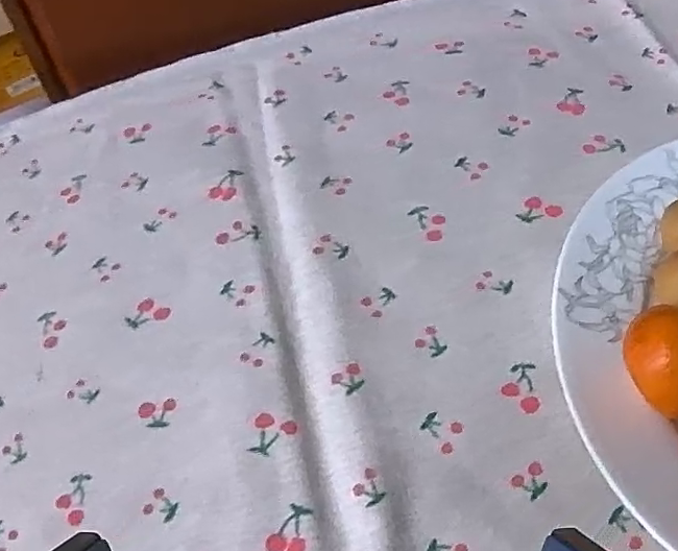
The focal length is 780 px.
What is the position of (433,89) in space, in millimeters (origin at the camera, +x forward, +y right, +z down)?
(343, 42, -84)

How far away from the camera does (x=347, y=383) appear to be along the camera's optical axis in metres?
0.254

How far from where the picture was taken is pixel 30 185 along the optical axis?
1.163 feet

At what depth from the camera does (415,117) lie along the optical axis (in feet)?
1.095

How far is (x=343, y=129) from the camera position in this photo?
0.335 meters

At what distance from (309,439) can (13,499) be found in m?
0.108

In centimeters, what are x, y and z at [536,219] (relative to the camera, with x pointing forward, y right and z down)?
(28.9, 7.5, -2.2)

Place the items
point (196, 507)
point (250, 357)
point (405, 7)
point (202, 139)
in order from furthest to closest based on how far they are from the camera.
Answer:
point (405, 7) → point (202, 139) → point (250, 357) → point (196, 507)

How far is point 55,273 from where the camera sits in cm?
31.4

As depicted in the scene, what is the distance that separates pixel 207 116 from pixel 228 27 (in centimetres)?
6.3

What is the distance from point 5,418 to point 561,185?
0.762 feet

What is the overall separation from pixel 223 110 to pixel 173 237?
0.078 metres

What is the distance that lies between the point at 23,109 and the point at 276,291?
0.362m

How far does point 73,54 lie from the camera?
38.2cm

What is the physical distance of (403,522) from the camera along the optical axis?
221 millimetres

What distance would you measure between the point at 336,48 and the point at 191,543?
247 mm

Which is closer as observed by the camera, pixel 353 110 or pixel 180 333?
pixel 180 333

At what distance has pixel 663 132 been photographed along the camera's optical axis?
310 millimetres

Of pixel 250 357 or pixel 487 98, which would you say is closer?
pixel 250 357

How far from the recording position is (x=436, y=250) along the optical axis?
286 mm

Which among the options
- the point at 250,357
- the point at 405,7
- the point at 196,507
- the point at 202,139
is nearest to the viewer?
the point at 196,507

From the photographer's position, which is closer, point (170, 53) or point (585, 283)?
point (585, 283)

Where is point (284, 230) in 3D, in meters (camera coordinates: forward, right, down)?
(0.306, -0.021, -0.018)
